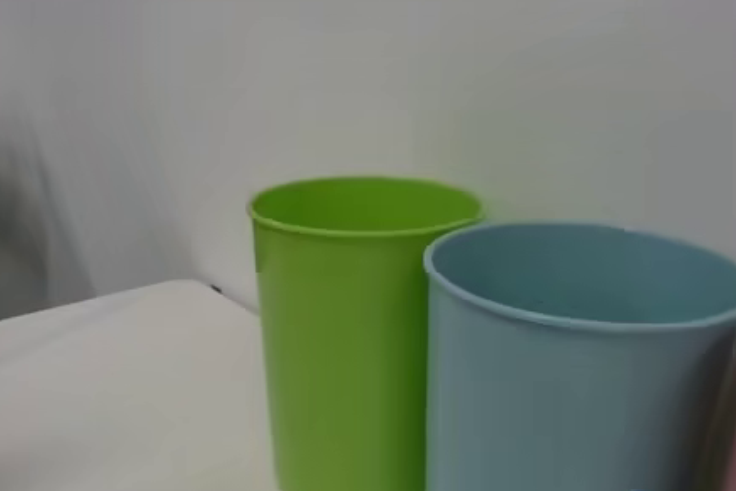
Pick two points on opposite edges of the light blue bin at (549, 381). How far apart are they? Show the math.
Physical size ≈ 13.7 cm
Opposite edges: (427, 455), (696, 455)
Size in pixels = 696 - 427 = 269 px
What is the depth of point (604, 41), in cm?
39.9
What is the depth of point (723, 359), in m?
0.288
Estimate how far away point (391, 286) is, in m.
0.402
